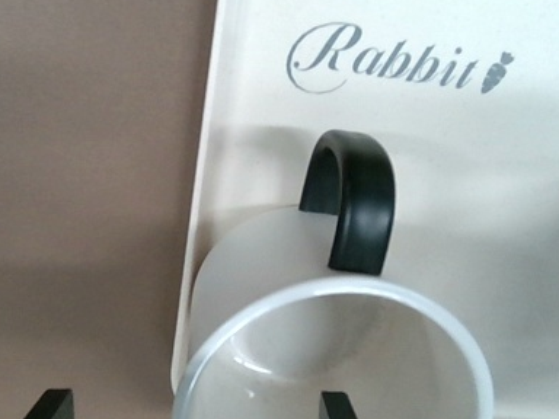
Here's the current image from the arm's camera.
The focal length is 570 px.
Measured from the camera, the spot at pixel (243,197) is 23 centimetres away.
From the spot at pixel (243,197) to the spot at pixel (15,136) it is 9 centimetres.
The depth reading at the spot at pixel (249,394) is 24 centimetres.
